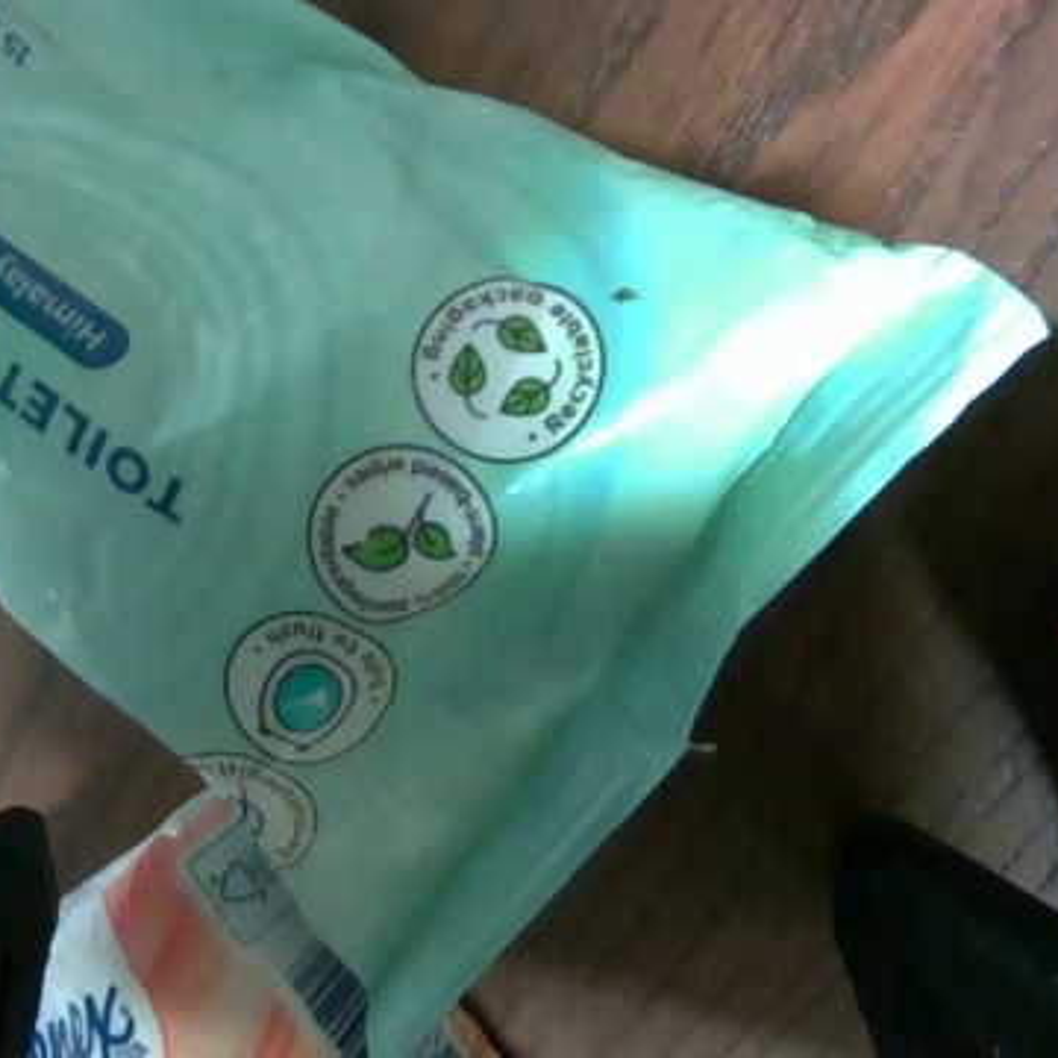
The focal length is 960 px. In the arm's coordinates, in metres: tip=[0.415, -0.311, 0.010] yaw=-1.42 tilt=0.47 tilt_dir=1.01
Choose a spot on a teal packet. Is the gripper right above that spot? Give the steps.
Teal packet: pixel (380, 407)
Going straight down, the gripper lands at: (432, 867)
Error right in the picture ≈ 0.004 m
Error up in the picture ≈ 0.047 m
Picture right, in the arm's axes = (cos(yaw), sin(yaw)) = (cos(-1.42), sin(-1.42)) = (0.150, -0.989)
Picture up, in the arm's axes = (-sin(yaw), cos(yaw)) = (0.989, 0.150)
Move = error right · picture right + error up · picture up = 0.004 · (0.150, -0.989) + 0.047 · (0.989, 0.150) = (0.047, 0.003) m
Goal = tip + move = (0.415, -0.311) + (0.047, 0.003) = (0.462, -0.308) m
Distance to move = √(0.047² + 0.003²) = 0.047 m
Lined up (within 0.02 m)? 0.047 ≥ 0.02, so no
